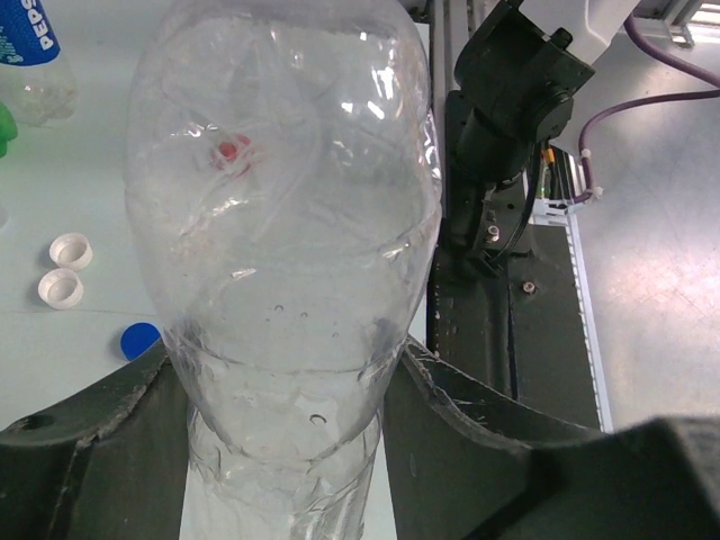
**Question:** In normalised coordinates running from -1 at the left edge to +1 at the right edge, is the white cap @ (x=60, y=286)'s horizontal coordinate positive or negative?
**Answer:** negative

**Question:** Which is nearer to bumping into the top border of the picture: the bottle @ (x=33, y=78) or the blue cap @ (x=133, y=340)?
**Answer:** the bottle

